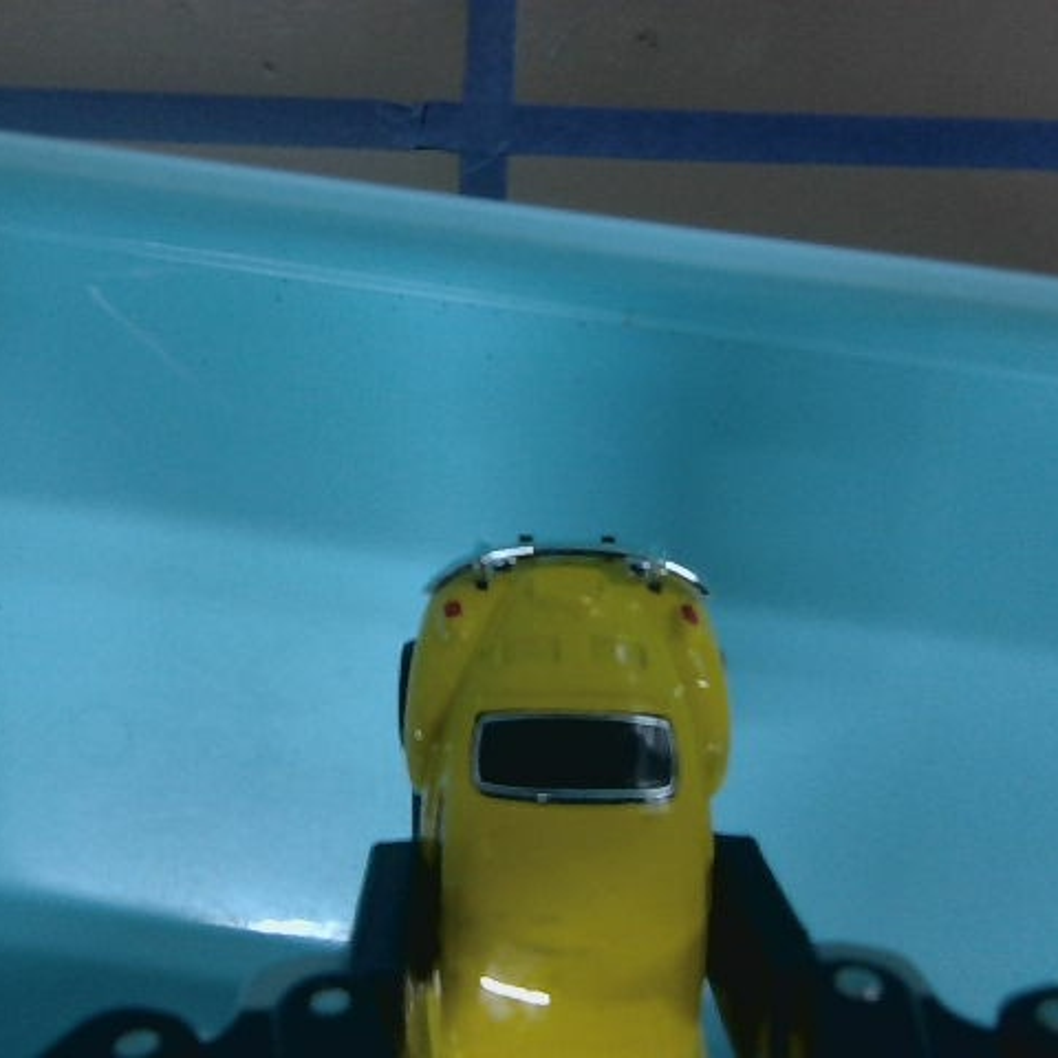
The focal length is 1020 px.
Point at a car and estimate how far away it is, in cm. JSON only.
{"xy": [560, 695], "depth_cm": 13.6}
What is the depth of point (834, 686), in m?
0.23
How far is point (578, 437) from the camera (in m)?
0.22
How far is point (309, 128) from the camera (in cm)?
21.5
